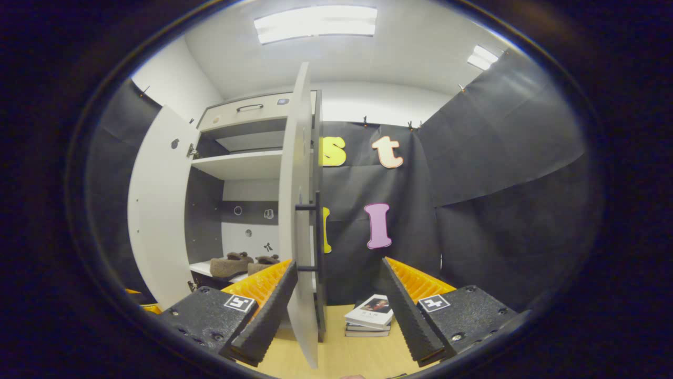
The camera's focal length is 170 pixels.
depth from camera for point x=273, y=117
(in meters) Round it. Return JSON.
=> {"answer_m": 0.49}
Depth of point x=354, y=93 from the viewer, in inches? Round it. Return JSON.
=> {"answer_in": 52}
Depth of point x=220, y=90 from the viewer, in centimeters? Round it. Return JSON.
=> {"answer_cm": 136}
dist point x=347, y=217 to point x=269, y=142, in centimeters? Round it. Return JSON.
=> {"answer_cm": 60}
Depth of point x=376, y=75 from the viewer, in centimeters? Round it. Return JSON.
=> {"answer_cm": 146}
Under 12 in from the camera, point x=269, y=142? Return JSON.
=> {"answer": false}
